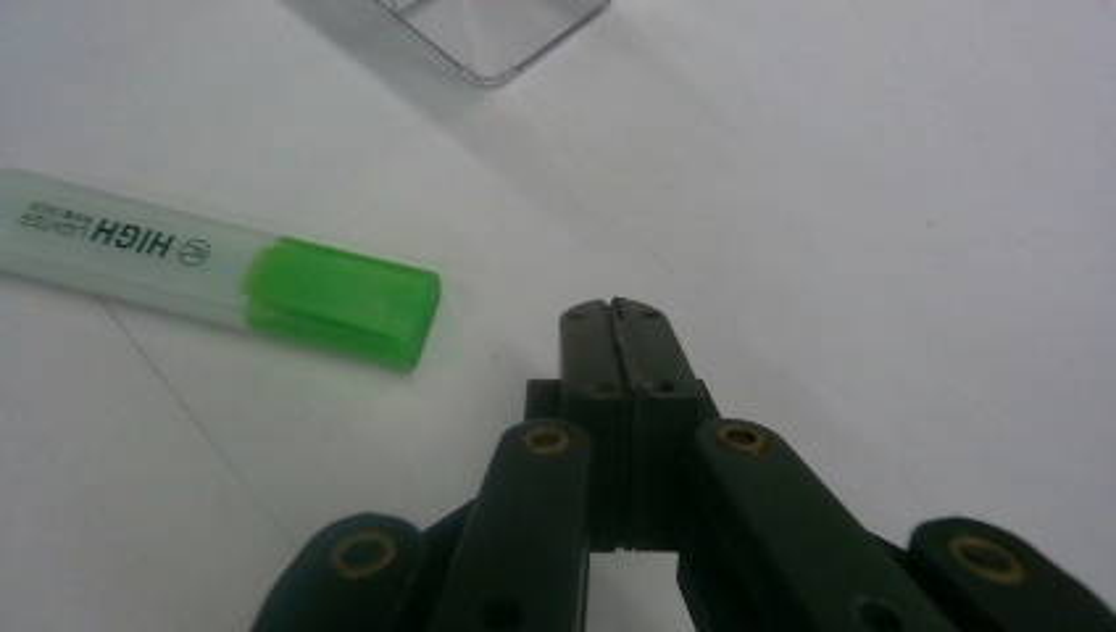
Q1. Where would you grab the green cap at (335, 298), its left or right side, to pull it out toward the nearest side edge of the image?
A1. left

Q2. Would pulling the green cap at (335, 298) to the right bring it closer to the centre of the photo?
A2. yes

